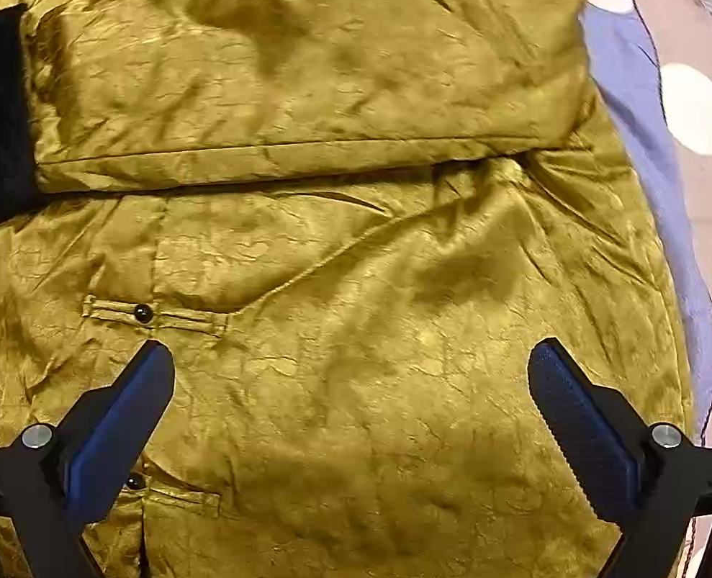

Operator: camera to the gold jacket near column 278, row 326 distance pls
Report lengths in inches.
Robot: roughly 7.9 inches
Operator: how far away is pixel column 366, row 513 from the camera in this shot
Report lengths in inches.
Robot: roughly 7.1 inches
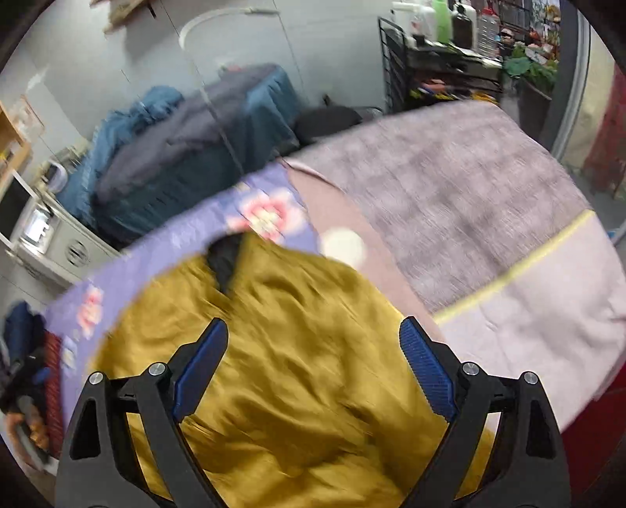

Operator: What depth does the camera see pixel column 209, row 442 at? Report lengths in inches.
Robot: roughly 9.2 inches
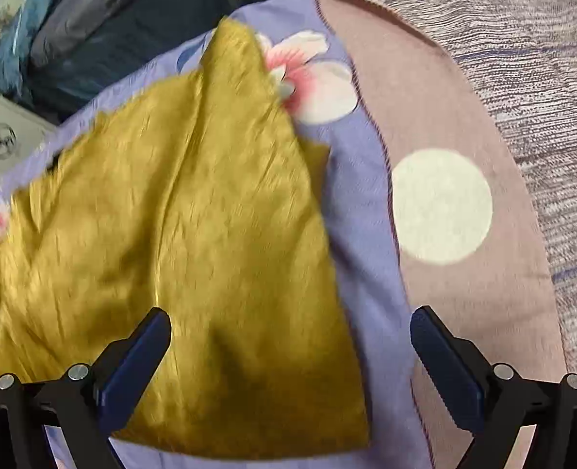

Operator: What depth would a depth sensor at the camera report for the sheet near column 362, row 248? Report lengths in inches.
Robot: roughly 7.0 inches
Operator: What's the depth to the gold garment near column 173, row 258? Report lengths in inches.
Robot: roughly 6.2 inches
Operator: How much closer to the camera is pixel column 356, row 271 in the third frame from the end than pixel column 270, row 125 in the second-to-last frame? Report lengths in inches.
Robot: 24.1 inches
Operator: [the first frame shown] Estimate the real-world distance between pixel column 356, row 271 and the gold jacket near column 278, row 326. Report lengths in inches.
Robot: roughly 1.7 inches
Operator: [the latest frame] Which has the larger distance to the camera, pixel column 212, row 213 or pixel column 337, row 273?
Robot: pixel column 337, row 273
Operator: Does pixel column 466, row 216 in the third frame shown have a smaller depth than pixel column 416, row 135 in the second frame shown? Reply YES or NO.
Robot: YES
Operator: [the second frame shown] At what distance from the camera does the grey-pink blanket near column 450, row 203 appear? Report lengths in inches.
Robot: roughly 11.8 inches
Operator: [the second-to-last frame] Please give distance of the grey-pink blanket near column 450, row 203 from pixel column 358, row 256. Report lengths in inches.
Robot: roughly 6.2 inches
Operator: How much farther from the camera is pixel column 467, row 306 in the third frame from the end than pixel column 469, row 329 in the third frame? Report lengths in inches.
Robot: 1.9 inches
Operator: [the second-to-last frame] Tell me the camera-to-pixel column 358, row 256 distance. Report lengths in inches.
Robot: roughly 13.1 inches
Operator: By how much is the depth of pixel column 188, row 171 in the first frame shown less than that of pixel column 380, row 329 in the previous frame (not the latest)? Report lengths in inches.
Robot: 2.4 inches
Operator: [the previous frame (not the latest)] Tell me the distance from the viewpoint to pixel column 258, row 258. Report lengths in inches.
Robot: roughly 12.8 inches
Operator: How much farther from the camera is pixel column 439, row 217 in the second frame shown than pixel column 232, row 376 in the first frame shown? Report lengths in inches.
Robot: 4.1 inches
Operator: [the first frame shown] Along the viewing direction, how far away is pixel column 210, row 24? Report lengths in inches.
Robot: roughly 8.1 inches
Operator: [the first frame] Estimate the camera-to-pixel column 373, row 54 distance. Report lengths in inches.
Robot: roughly 7.6 inches
